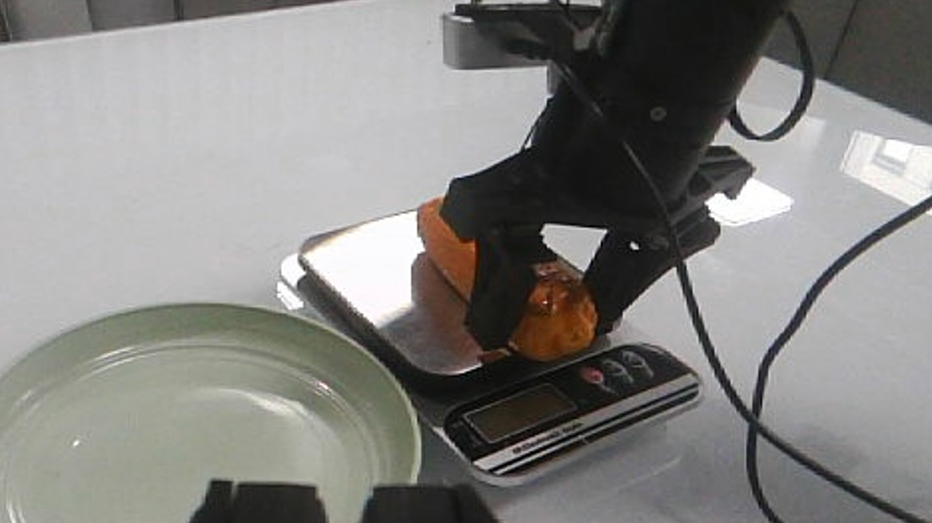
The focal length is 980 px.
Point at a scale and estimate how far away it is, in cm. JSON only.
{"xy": [517, 416], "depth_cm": 46.0}
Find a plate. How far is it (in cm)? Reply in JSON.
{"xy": [96, 446], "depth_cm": 44.6}
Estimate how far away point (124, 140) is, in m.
0.727
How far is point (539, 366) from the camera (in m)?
0.491
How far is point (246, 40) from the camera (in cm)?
91.2
